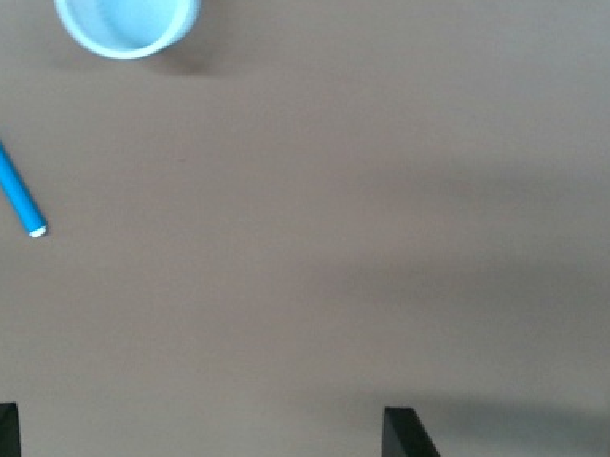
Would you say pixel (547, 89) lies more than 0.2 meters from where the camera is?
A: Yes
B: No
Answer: A
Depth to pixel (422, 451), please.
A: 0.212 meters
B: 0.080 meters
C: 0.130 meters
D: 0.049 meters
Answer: C
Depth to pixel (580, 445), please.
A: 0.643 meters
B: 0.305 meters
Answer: A
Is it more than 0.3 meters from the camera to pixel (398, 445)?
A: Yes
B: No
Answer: B
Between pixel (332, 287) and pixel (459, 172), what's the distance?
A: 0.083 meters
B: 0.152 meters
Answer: B
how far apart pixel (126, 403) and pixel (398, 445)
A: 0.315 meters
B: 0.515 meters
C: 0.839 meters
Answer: B
